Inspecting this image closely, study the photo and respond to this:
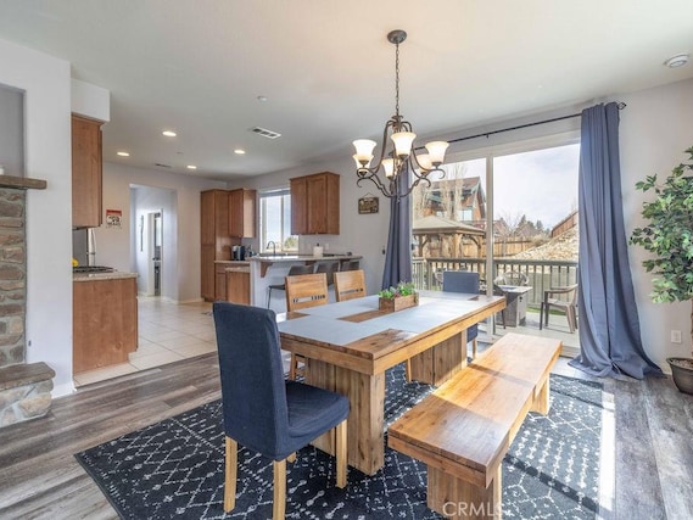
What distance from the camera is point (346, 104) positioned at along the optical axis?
3.60m

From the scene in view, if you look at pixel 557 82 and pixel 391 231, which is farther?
pixel 391 231

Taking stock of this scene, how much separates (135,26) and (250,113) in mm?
1557

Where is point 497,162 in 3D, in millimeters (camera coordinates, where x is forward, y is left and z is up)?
(4118, -1857, 1196)

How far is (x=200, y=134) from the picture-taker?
15.2 feet

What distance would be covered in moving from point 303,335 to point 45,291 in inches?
94.6

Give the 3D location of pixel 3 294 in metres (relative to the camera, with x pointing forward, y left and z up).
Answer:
(2.64, 2.55, -0.25)

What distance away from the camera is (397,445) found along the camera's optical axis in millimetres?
1403

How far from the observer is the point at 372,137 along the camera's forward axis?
465 cm

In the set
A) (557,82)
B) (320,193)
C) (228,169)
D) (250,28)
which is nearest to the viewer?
(250,28)

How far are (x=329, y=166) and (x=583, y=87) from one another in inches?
144

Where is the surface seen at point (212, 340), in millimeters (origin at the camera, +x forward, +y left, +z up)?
(4393, 1690, -1018)

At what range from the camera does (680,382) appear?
8.92 feet

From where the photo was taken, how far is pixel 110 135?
4.72m

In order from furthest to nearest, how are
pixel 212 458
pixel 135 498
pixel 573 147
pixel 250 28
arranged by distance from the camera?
pixel 573 147 → pixel 250 28 → pixel 212 458 → pixel 135 498

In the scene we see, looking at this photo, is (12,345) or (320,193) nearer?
(12,345)

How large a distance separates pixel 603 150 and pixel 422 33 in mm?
2180

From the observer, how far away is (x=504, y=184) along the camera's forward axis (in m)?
4.10

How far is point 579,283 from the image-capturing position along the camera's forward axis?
3437 millimetres

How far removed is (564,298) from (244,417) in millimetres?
3959

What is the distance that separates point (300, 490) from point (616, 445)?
1899 mm

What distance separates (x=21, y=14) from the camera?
91.1 inches
